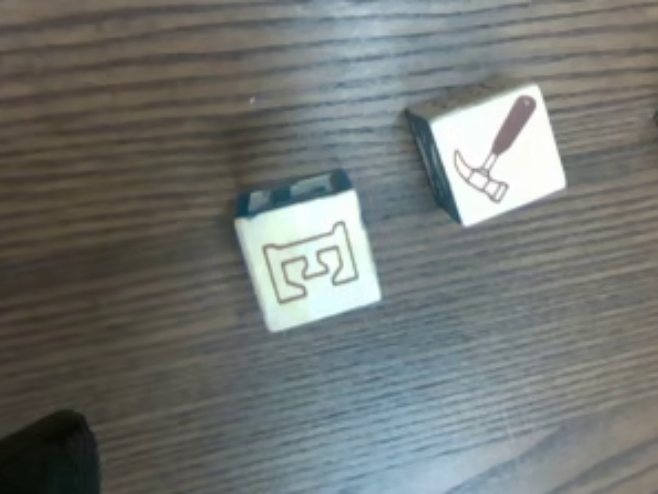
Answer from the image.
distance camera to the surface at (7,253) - 20.2 centimeters
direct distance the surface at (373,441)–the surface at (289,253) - 8.0 centimeters
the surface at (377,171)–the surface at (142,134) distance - 6.2 centimeters
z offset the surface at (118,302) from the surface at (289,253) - 3.1 centimeters
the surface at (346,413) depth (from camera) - 22.4 centimeters
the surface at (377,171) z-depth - 20.5 centimeters
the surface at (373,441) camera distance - 22.7 centimeters
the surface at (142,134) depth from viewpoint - 19.7 centimeters
